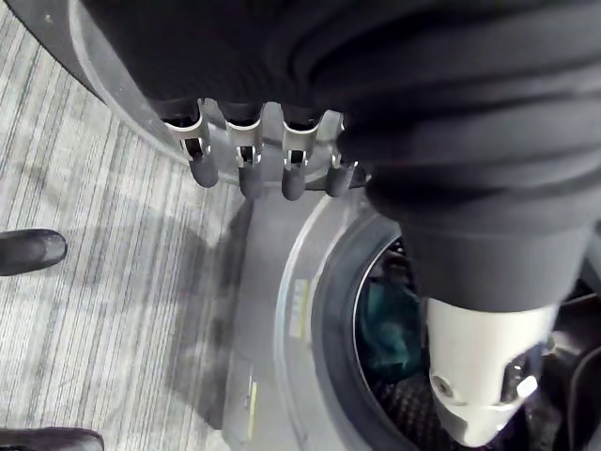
camera-to-spot at pixel (170, 113) distance - 11.3 centimetres.
distance camera to the spot at pixel (208, 213) - 62.6 centimetres.
washing machine (x, y) - (271, 310)
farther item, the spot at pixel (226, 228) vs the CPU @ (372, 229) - Not found.
